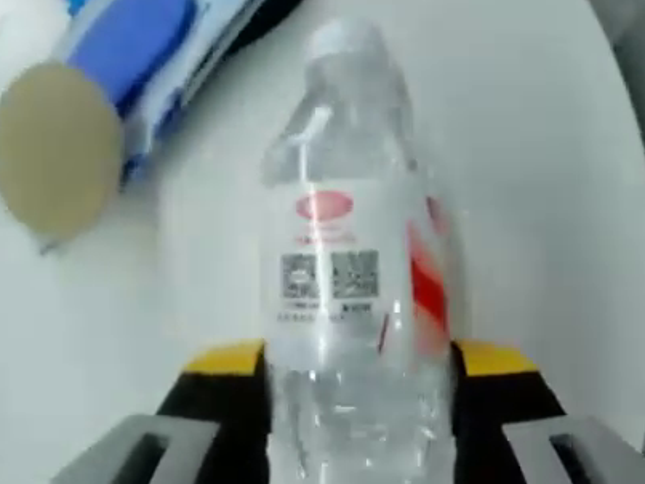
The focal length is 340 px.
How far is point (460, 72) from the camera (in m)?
0.15
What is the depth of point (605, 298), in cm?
12.7
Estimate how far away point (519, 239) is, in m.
0.13
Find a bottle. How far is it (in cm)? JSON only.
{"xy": [352, 273], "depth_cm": 7.9}
